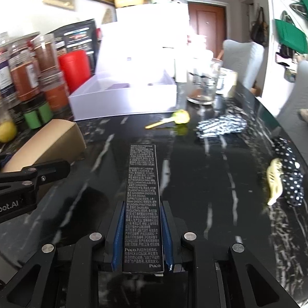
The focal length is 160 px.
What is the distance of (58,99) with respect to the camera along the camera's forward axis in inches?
13.88

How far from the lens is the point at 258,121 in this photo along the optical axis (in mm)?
300

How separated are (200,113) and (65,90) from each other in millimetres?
348

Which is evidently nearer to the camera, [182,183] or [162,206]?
[162,206]

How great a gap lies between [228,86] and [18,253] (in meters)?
0.666

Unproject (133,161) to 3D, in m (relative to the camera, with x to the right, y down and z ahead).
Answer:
(-0.018, 0.007, 0.141)

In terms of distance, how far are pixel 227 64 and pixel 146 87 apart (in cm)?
79.4

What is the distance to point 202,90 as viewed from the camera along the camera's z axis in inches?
12.84

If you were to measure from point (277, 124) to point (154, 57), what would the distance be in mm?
409

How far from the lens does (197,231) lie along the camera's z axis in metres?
0.138

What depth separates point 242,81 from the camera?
585mm

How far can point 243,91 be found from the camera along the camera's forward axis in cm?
46.1

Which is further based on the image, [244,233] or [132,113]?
[132,113]

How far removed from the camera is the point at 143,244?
0.293 ft

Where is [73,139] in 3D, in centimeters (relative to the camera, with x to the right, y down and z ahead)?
(-8.2, -1.6, 15.0)

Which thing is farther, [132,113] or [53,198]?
[132,113]

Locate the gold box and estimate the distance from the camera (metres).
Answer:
(52, 144), 0.128 metres

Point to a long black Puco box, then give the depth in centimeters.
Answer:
(143, 194), 11.8 centimeters

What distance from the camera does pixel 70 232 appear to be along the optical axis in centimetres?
13.7
